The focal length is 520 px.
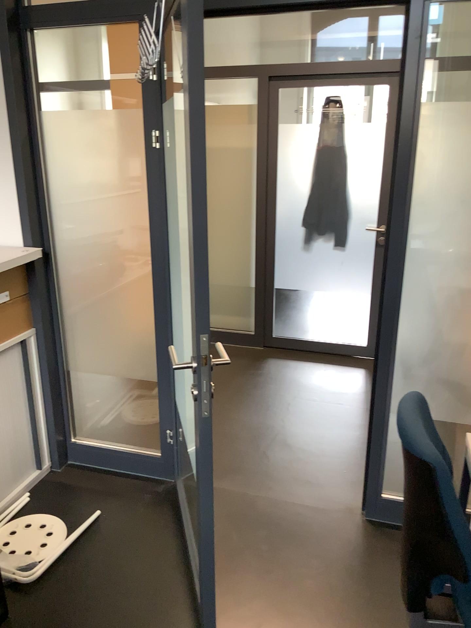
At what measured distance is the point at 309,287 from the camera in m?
4.09

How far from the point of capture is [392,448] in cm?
265

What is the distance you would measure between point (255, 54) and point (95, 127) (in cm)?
196

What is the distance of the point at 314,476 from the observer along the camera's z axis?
2.63 meters

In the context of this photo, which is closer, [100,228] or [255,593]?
[255,593]

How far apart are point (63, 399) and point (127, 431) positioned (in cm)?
53

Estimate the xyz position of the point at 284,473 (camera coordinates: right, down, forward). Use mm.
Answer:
(255, 847, 2656)

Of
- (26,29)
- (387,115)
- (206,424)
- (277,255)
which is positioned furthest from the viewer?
(277,255)

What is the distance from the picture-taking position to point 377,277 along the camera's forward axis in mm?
2041

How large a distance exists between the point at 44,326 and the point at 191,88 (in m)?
1.59

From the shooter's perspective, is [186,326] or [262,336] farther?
[262,336]

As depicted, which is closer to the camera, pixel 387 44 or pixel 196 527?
pixel 196 527

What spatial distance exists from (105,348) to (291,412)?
4.28 feet

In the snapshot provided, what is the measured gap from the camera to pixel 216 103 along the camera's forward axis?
4.04 m

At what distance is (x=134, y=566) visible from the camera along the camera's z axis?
2.06 metres

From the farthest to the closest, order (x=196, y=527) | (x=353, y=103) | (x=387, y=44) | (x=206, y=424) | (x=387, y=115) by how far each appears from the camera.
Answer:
(x=353, y=103) → (x=387, y=44) → (x=387, y=115) → (x=196, y=527) → (x=206, y=424)

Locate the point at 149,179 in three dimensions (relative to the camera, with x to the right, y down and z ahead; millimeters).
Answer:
(-363, -548, 2234)

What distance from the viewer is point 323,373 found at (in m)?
3.84

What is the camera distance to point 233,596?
1.94 metres

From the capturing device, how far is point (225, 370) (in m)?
3.89

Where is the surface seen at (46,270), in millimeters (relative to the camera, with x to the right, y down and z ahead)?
(-881, -175, 2447)

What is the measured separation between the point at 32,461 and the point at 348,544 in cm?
153

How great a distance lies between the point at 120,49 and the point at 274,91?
1.18 metres
